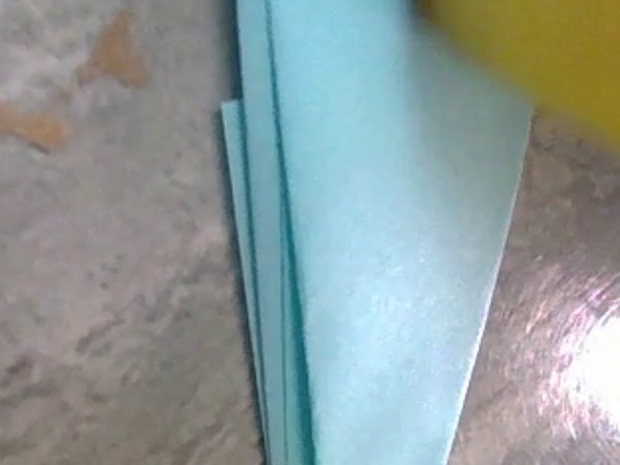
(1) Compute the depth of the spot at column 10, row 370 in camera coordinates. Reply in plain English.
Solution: Somewhere near 55mm.
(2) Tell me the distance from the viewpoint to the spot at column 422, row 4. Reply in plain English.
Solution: It's 69mm away.
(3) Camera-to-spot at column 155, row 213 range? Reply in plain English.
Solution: 60mm.
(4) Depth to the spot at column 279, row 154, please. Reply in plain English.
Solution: Roughly 65mm from the viewpoint.
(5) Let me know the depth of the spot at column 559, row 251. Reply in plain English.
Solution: Depth: 100mm.
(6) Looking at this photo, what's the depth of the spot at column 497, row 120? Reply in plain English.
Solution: Its depth is about 84mm.
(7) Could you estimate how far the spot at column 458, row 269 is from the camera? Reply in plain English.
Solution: 84mm from the camera.
